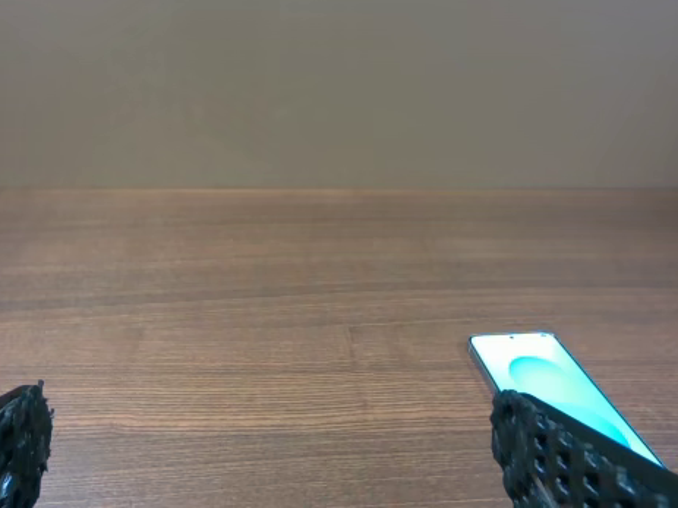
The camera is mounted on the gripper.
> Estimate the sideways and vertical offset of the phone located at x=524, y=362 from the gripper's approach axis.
17.8 centimeters right; 15.5 centimeters down.
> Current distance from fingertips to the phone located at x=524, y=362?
About 31.1 centimeters.
